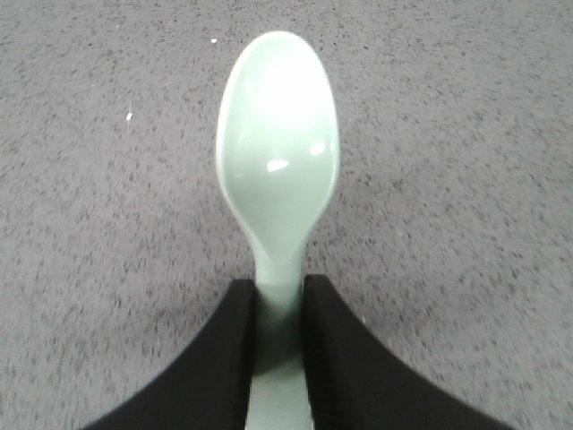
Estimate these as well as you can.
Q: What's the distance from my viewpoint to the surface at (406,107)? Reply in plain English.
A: Close to 32.1 cm.
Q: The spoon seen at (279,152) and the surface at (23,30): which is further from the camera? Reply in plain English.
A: The surface at (23,30) is more distant.
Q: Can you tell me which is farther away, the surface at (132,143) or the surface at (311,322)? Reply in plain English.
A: The surface at (132,143) is deeper.
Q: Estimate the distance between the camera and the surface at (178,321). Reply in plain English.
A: About 28.0 cm from the camera.
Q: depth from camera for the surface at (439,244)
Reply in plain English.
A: It's about 29.0 cm away.
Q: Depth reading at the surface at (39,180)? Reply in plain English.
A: It's roughly 31.1 cm from the lens.
